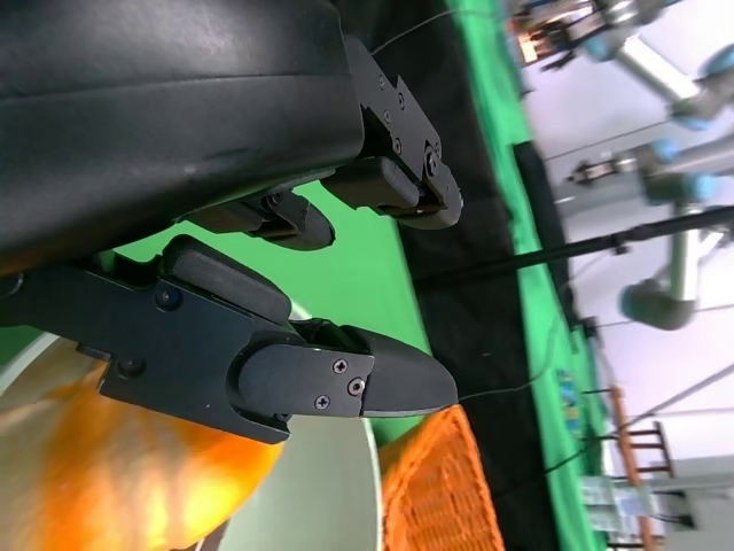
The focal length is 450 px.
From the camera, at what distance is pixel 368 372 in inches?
4.12

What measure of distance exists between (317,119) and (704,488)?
1599mm

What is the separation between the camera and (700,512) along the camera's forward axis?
117.1 cm

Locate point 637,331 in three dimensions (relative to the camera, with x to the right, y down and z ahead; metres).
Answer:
(1.088, 0.224, 1.849)

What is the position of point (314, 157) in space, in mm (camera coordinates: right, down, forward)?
(-10, -20, 77)

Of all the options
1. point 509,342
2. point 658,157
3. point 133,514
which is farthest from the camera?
point 658,157

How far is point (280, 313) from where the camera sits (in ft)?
0.326

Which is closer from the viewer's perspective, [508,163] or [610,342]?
[508,163]

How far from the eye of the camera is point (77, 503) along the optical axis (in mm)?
118

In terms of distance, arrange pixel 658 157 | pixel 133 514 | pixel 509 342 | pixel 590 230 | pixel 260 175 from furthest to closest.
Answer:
pixel 590 230 > pixel 658 157 > pixel 509 342 > pixel 133 514 > pixel 260 175

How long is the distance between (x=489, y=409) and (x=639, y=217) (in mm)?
1241

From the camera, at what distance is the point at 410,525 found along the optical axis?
1.372ft

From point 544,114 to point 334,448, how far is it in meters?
1.813

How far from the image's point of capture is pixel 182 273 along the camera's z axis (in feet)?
0.274

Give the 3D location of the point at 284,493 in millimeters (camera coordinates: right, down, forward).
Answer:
(-50, 121, 251)

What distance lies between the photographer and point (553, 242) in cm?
113.7

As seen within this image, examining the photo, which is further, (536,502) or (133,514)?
(536,502)

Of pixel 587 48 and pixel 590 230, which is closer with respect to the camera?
pixel 587 48

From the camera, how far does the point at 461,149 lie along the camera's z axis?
0.795 m

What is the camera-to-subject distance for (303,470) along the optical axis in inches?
9.91

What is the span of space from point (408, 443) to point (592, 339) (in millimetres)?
1453

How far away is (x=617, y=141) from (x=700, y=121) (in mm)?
372

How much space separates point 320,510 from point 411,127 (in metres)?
0.214
